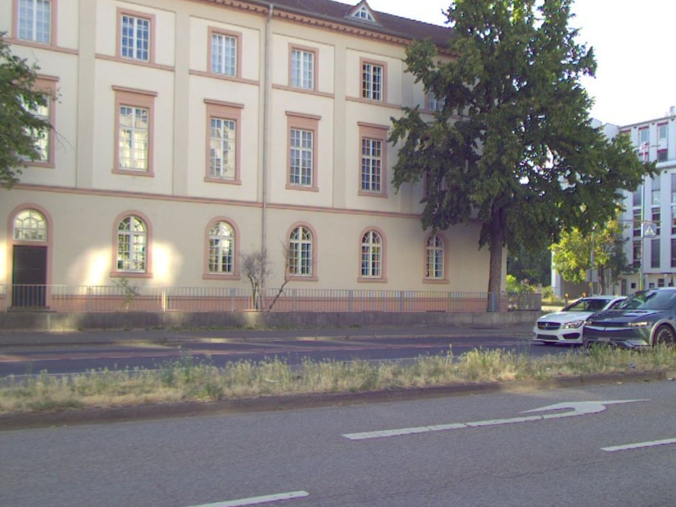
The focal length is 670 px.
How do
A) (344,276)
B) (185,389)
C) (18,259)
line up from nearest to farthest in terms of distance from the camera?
1. (185,389)
2. (18,259)
3. (344,276)

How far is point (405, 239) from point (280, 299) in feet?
22.6

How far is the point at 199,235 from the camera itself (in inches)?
1073

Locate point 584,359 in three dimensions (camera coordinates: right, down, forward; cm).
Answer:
(415, 171, 1116)

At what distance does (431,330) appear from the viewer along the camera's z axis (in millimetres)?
23579

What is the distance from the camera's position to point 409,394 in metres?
8.73

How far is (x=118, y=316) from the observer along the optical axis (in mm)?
21705

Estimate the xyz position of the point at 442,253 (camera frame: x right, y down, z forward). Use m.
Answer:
(5.12, 0.03, 32.77)

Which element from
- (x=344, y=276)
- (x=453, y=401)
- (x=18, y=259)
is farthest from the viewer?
(x=344, y=276)

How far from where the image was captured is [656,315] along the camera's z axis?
1479 centimetres

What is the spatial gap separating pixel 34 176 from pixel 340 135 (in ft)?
41.5

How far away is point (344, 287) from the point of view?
99.0 ft

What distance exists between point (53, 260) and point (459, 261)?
18372mm

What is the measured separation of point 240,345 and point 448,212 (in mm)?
14497

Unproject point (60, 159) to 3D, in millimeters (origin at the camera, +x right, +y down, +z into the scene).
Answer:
(-10140, -3295, 25095)

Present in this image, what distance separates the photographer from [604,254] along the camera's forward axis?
7731cm

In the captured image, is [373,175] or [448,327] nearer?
[448,327]

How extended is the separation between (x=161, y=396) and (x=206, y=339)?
462 inches

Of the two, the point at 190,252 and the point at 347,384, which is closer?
the point at 347,384

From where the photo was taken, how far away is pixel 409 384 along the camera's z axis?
8.83 m

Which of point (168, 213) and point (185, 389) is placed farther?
point (168, 213)

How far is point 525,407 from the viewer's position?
793 cm

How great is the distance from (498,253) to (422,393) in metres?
26.6
